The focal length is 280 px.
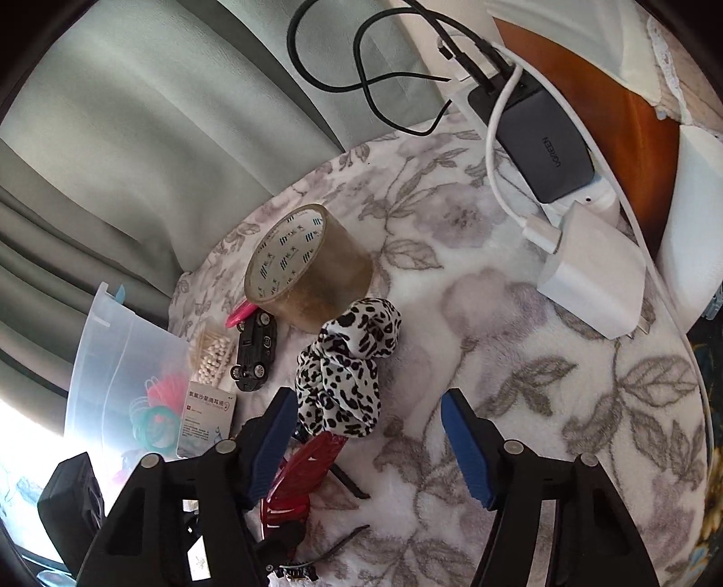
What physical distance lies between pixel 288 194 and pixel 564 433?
356 mm

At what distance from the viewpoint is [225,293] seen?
32.6 centimetres

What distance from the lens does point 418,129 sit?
24.7cm

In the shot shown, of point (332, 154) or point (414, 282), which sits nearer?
point (414, 282)

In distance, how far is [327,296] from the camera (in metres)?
0.176

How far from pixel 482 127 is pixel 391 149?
0.405 ft

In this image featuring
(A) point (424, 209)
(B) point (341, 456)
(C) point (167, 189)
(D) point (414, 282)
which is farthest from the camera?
(C) point (167, 189)

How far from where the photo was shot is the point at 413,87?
0.215 meters

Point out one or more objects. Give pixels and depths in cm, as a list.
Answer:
- spotted scrunchie (348, 366): 12.1 cm

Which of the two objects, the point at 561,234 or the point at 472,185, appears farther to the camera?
the point at 472,185

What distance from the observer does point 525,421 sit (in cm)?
10.8

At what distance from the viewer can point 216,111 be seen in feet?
0.618

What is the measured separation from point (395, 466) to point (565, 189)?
172mm

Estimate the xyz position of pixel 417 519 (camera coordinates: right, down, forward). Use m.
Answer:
(0.026, 0.102, 0.113)

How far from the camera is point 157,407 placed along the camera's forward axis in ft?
0.784

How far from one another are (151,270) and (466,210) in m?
0.537

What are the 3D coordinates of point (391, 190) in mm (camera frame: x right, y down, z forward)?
(22, -111, 224)

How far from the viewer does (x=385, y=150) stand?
262mm
